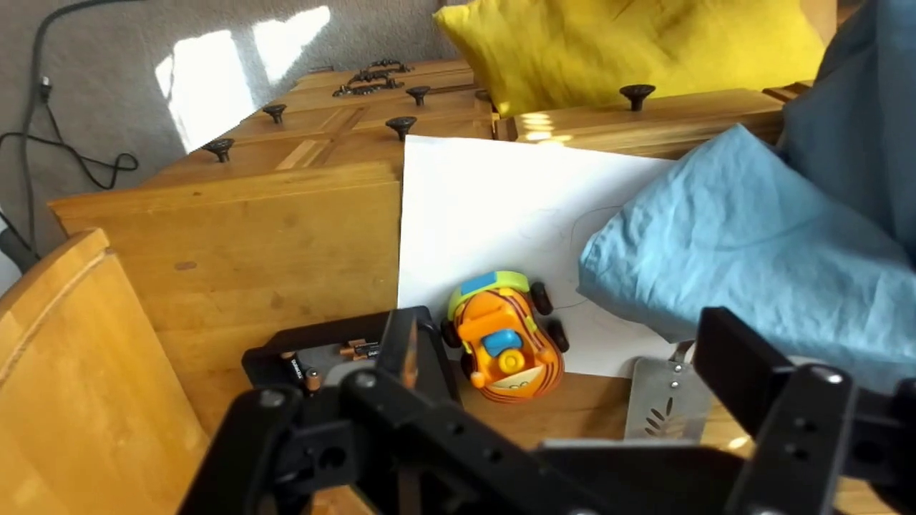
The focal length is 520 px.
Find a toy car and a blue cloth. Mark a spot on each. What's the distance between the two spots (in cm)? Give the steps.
Toy car: at (513, 351), depth ≈ 42.0 cm
Blue cloth: at (733, 238), depth ≈ 32.6 cm
Difference across the image ≈ 15.3 cm
Depth difference = 42.0 − 32.6 = 9.4 cm
Straight-line distance = √(difference across the image² + depth difference²) = √(15.3² + 9.4²) = 18.0 cm
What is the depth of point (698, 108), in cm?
44.5
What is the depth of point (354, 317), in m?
0.472
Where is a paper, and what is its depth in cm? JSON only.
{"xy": [507, 206], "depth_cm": 41.8}
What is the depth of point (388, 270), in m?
0.454
